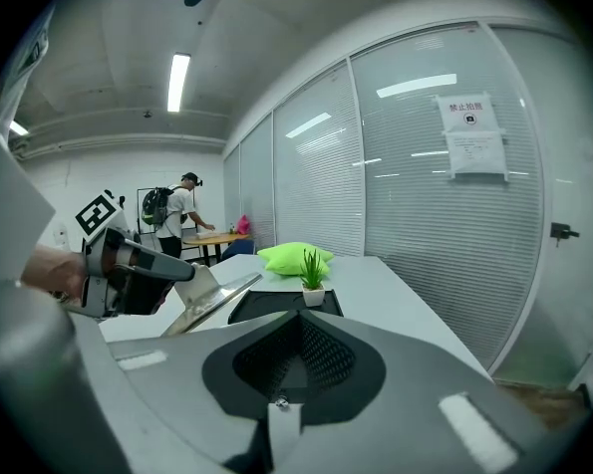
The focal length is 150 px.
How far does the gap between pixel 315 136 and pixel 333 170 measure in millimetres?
376

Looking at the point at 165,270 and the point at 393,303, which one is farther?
the point at 393,303

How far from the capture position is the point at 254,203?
204.1 cm

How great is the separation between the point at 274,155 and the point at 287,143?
23.5 cm

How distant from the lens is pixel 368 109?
0.772 m

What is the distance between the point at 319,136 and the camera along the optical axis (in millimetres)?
1110

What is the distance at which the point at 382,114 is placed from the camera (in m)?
0.716

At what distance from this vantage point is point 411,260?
2.422 ft

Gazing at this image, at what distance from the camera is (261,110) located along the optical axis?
5.545 ft

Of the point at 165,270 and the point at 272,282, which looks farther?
the point at 272,282

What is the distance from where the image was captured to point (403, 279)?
780 millimetres

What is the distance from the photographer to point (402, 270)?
2.570 feet

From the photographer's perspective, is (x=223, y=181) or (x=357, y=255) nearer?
(x=357, y=255)

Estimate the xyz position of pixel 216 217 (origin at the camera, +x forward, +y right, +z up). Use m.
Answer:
(3.158, -1.776, 0.436)

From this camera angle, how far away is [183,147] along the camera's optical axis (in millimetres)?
2559

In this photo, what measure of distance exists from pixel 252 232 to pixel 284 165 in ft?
3.602

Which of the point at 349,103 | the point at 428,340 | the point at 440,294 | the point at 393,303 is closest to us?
the point at 428,340

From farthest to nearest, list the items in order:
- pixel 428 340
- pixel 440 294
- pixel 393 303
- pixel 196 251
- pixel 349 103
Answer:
pixel 196 251 → pixel 349 103 → pixel 440 294 → pixel 393 303 → pixel 428 340

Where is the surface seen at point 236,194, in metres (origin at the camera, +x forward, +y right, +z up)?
(2.515, -1.048, 0.741)

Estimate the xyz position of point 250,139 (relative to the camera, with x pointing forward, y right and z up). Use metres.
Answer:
(1.987, -0.689, 1.439)

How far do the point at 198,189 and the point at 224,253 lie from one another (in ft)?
7.908

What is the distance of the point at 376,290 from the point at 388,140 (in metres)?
0.860

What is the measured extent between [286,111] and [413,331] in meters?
1.979
